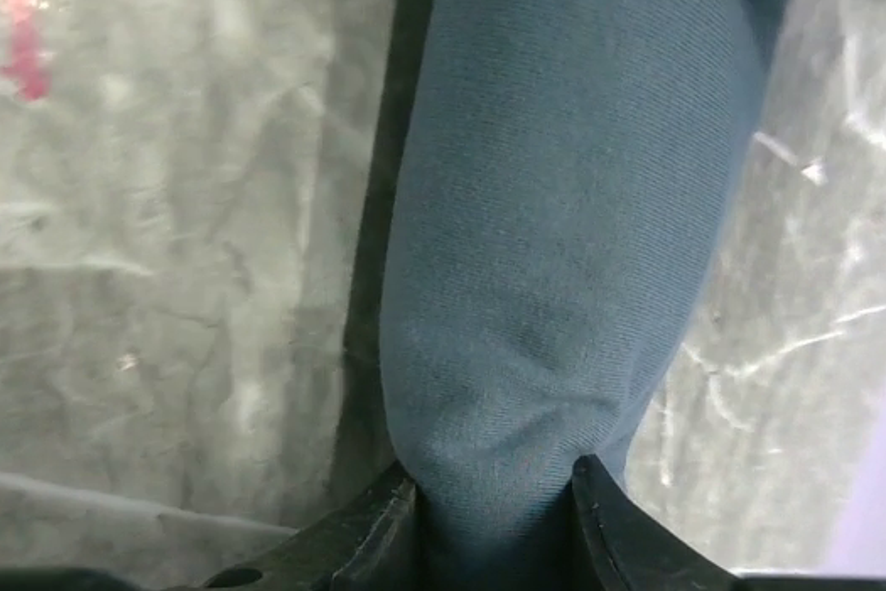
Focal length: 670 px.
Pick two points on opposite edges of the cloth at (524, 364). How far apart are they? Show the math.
Physical size ~ 5.8 cm
Endpoints: (382, 330), (650, 394)
Size in the image = sqrt((650 - 382)**2 + (394 - 330)**2) = 276 px
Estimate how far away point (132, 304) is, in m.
0.11
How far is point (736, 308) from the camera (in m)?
0.28
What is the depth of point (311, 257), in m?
0.13
